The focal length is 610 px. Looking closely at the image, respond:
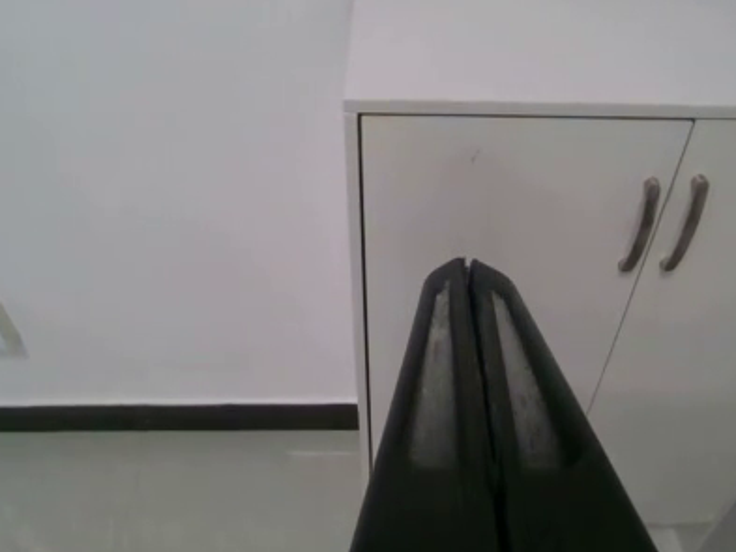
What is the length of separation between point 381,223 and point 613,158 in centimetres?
17.2

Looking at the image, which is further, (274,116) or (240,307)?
(240,307)

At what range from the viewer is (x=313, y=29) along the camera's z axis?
24.84 inches

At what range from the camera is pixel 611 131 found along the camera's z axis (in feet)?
1.344

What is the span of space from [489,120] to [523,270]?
13.7 centimetres

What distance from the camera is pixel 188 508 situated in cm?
96.6

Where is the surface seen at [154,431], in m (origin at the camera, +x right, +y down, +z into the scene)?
(-0.361, 0.266, 1.060)

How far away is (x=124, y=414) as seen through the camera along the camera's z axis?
3.382 feet

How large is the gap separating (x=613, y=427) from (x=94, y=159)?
660mm

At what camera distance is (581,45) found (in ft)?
1.534

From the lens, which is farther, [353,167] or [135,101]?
[135,101]

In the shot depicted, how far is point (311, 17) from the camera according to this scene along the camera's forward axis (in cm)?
62.5

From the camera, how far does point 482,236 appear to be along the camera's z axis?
46.5 cm

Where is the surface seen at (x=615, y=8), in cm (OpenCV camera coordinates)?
(22.3, -24.1, 54.3)

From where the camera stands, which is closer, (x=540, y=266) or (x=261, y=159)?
(x=540, y=266)

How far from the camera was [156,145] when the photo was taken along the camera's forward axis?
28.42 inches

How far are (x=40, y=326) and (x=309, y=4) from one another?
61.2 cm
